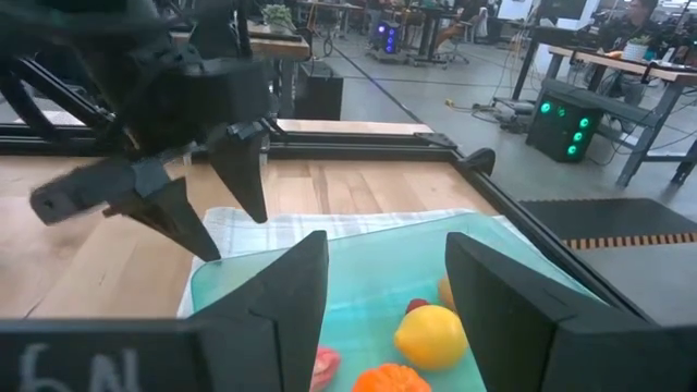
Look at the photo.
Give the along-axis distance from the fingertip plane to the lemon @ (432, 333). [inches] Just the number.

3.8

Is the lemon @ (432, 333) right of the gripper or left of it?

right

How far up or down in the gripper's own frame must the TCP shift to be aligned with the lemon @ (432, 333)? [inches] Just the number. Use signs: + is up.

-4.7

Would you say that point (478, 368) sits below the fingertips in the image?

yes

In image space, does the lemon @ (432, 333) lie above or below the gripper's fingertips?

below

